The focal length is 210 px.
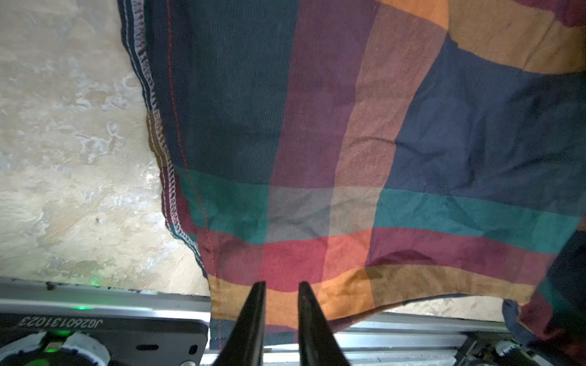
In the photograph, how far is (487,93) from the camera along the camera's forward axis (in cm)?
16.4

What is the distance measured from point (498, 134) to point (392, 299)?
0.518 feet

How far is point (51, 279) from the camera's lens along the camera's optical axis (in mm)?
135

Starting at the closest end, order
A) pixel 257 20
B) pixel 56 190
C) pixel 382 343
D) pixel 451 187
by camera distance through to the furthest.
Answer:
pixel 257 20 < pixel 56 190 < pixel 451 187 < pixel 382 343

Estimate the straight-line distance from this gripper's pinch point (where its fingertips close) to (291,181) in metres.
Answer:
0.059

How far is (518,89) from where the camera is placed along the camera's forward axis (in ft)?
0.551

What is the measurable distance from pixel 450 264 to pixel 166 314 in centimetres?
26.0

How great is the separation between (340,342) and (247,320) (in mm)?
235

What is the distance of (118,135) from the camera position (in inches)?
4.72

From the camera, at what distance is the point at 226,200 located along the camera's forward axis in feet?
0.405

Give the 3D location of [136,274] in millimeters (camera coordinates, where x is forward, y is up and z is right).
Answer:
(149, -66, -105)

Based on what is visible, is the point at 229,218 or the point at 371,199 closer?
the point at 229,218

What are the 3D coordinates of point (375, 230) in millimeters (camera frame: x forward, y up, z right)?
(173, -42, 79)

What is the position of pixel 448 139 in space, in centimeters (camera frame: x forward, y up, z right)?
(16.5, 2.8, 13.5)

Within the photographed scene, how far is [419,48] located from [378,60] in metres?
0.029

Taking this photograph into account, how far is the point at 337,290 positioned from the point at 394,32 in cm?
17.2

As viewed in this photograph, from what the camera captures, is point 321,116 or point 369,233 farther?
point 369,233

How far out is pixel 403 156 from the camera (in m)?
0.158

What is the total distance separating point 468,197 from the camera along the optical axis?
7.29 inches

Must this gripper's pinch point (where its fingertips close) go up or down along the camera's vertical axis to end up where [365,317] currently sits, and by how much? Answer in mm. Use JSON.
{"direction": "down", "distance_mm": 56}

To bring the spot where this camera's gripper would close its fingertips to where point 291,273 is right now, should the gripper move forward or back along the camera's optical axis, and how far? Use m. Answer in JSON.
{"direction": "forward", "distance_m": 0.049}

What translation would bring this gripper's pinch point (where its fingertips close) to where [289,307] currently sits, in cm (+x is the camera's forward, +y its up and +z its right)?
(5.6, -3.8, 0.7)

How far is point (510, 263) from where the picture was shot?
19.3 cm

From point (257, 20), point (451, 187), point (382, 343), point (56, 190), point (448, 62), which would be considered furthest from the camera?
point (382, 343)

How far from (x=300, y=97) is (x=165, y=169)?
92 mm

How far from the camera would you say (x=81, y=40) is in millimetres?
103
